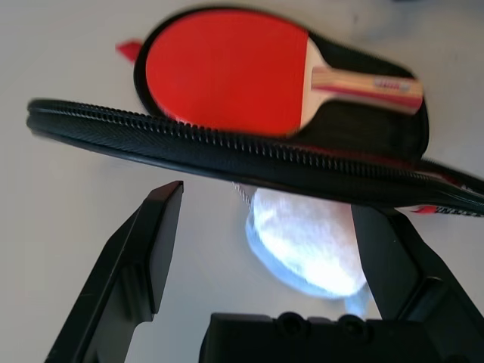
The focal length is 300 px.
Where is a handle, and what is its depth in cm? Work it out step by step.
Location: (397, 94)
Opposite edges: (311, 83), (422, 98)
Span in the image = sqrt((422 - 311)^2 + (98 - 83)^2) = 112 px
True span: about 10.1 cm
Distance from the camera = focal length * true span / span in the image = 300 * 10.1 / 112 = 27.1 cm
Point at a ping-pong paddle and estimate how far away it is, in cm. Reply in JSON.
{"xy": [231, 69], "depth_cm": 27.8}
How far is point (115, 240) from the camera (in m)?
0.08
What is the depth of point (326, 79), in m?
0.27
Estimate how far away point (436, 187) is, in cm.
9.2
